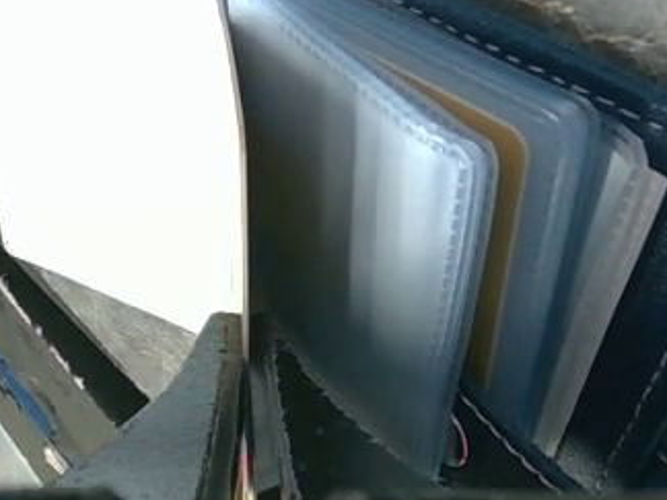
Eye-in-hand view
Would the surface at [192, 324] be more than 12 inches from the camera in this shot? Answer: nope
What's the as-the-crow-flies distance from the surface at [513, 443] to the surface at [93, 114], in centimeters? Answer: ~9.9 centimeters
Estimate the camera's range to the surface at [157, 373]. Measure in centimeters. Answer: Somewhere near 25.2 centimeters.
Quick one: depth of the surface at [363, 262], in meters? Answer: Somewhere near 0.125 meters.
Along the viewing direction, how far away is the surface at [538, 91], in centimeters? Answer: About 10.2 centimeters from the camera.
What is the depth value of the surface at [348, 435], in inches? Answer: About 3.6 inches from the camera.
